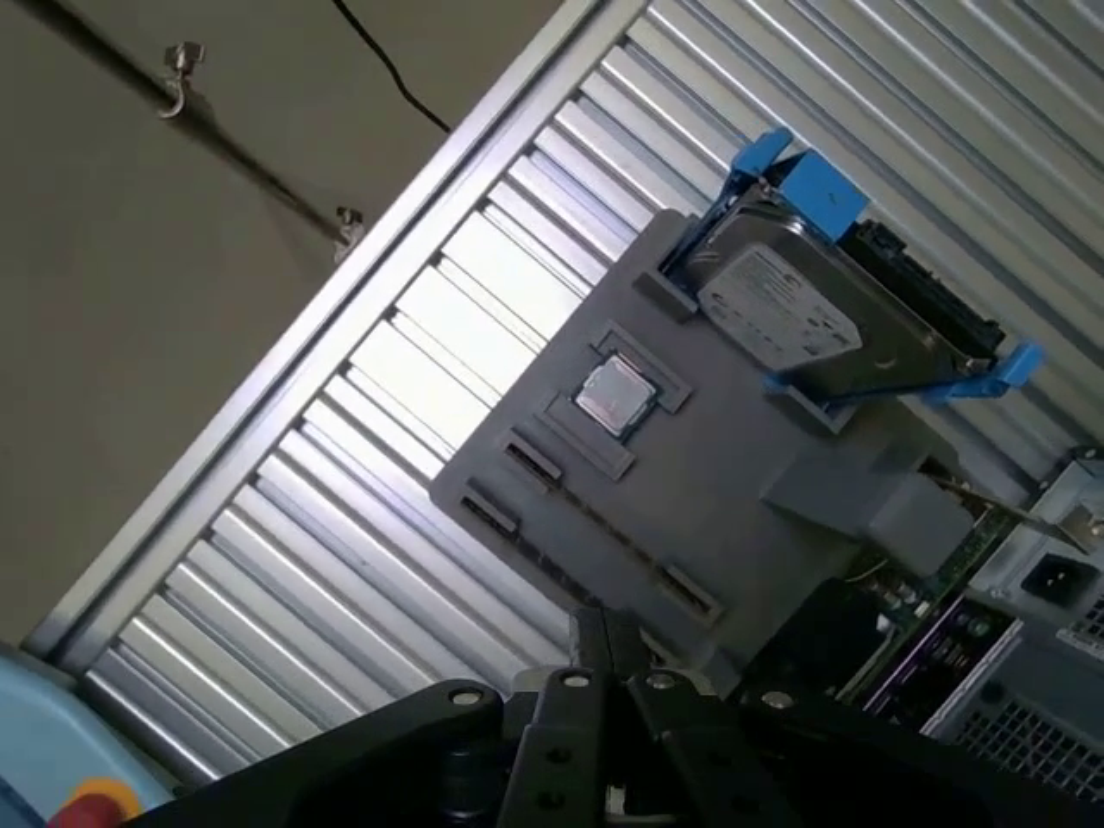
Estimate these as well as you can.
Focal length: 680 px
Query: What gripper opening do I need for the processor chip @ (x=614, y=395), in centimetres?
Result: ~4 centimetres
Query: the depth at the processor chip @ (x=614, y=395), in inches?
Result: ~14 inches
